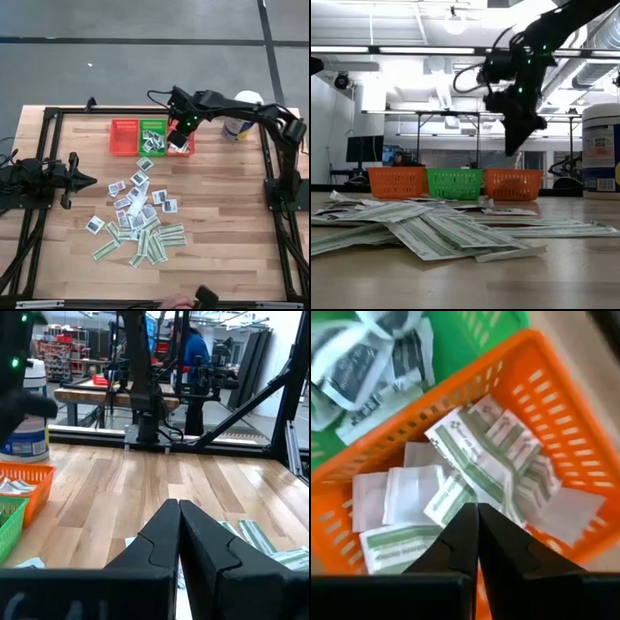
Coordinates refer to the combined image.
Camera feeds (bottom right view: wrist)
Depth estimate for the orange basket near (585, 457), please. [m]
0.156 m
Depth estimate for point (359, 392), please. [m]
0.169 m
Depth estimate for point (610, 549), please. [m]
0.200 m
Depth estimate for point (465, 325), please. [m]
0.180 m
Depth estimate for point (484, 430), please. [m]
0.180 m
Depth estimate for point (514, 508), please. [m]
0.179 m
